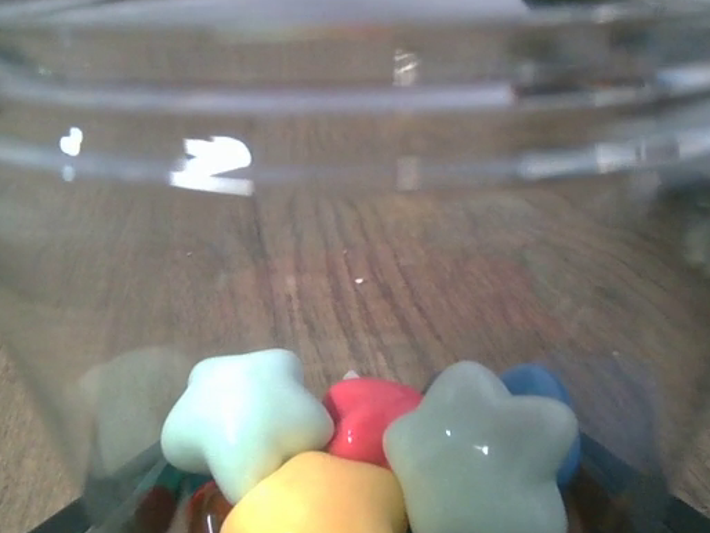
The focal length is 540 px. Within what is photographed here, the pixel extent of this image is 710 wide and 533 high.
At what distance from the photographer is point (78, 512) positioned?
0.07m

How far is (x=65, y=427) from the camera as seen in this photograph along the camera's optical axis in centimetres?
14.5

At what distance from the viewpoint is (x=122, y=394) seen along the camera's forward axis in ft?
0.50

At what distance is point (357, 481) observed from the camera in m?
0.06

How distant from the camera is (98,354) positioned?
16.6 cm

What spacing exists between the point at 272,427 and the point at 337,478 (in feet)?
0.04

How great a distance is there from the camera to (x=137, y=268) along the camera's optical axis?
185mm

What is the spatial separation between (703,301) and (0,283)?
24.5 centimetres

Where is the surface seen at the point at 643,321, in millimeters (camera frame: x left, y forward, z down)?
(-93, 170, 18)

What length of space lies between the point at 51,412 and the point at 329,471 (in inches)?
4.70

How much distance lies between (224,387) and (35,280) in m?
0.15

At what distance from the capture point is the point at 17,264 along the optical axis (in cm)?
19.4

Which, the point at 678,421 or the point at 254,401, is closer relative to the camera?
the point at 254,401

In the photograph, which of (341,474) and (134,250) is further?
(134,250)

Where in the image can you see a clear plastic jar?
(370, 220)

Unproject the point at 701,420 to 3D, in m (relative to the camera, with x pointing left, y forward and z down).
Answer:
(-0.094, 0.142, 0.042)

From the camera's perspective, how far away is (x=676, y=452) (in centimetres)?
13.7

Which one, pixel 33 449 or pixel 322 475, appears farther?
pixel 33 449
